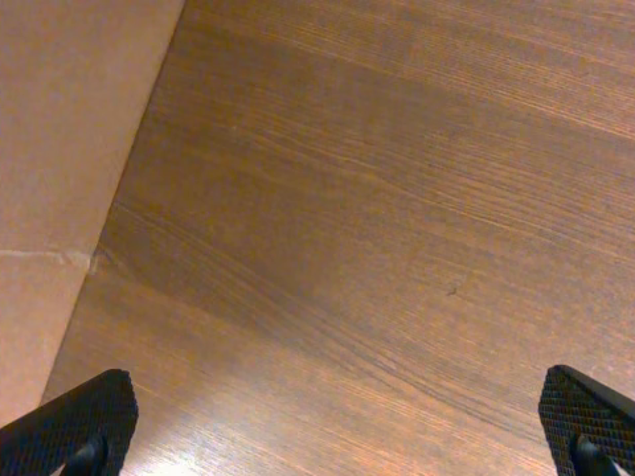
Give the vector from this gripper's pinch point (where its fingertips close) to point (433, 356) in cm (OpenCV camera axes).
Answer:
(9.7, 7.0, 27.6)

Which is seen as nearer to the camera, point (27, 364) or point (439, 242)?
point (439, 242)

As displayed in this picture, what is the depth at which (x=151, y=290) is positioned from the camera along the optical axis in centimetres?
44.7

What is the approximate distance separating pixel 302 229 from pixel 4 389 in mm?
328

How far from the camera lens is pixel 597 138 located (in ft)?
1.15

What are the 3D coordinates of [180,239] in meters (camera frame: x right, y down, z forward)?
(-0.138, 0.002, 0.444)

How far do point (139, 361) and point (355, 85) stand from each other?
13.75 inches

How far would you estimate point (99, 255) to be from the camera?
0.47 metres

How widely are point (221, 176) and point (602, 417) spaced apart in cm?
40.5

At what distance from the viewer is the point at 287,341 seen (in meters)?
0.41

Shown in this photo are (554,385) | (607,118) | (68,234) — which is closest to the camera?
(554,385)

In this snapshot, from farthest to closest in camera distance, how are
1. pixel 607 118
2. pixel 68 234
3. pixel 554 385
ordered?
pixel 68 234, pixel 607 118, pixel 554 385

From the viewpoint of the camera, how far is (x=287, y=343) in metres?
0.41

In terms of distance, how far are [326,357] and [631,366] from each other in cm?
25.5

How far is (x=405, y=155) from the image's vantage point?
0.39 meters

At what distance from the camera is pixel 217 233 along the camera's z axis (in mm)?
434

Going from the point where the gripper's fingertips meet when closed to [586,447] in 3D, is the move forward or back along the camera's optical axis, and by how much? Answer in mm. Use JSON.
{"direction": "back", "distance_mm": 17}

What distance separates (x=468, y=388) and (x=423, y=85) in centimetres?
27.5

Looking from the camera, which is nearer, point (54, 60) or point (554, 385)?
point (554, 385)

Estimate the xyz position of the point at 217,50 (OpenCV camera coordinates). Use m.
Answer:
(-0.103, -0.195, 0.452)

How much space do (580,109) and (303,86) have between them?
0.828 ft

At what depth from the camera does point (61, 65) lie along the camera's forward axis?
0.37m

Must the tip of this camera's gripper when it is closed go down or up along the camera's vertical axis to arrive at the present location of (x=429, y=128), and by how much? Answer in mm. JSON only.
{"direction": "up", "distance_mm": 134}

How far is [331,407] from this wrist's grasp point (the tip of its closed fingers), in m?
0.32

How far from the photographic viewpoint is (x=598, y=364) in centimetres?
33.7

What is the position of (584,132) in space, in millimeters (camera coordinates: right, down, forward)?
(230, -91, 355)

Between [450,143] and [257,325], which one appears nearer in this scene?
[450,143]
